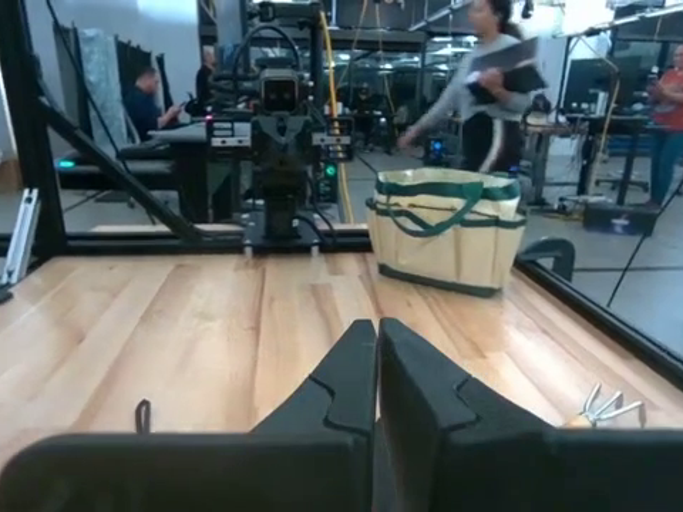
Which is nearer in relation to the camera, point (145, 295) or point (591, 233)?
point (145, 295)

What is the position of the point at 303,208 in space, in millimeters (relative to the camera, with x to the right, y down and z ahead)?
(-63, -78, 761)

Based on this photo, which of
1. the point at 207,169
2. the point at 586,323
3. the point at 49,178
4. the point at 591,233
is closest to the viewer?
the point at 586,323

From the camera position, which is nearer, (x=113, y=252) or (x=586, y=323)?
(x=586, y=323)

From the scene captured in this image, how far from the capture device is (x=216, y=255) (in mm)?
745

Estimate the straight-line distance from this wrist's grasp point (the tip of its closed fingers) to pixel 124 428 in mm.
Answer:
320

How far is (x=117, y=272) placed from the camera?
658 millimetres

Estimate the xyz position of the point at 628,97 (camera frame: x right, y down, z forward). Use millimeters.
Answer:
(2768, -1531, 4468)

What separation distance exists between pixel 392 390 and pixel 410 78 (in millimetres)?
5737

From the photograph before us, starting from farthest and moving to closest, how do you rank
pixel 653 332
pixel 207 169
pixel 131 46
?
pixel 131 46, pixel 653 332, pixel 207 169

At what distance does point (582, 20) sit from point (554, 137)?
4.013 ft

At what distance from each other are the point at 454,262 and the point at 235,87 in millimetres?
379

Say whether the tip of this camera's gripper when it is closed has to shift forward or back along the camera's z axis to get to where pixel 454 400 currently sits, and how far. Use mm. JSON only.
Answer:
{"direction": "back", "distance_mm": 43}

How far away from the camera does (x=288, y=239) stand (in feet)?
2.491

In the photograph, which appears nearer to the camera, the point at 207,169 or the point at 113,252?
the point at 113,252

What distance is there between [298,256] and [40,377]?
1.346ft

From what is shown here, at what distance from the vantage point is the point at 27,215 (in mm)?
659

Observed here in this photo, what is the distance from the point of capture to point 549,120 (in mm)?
4923

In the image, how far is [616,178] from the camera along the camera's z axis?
490.8 centimetres

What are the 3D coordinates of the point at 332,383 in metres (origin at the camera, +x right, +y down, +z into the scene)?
(-0.001, 0.020, 0.070)

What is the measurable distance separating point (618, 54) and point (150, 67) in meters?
4.923

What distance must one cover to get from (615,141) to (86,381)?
539.6 centimetres

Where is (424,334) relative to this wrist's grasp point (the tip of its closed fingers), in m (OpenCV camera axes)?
(0.083, 0.068, 0.401)

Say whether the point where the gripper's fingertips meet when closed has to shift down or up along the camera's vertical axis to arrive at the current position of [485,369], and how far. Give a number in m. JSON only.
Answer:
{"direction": "down", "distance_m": 0.091}

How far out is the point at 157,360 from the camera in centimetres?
44.2

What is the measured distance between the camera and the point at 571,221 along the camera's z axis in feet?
14.776

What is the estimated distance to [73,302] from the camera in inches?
22.08
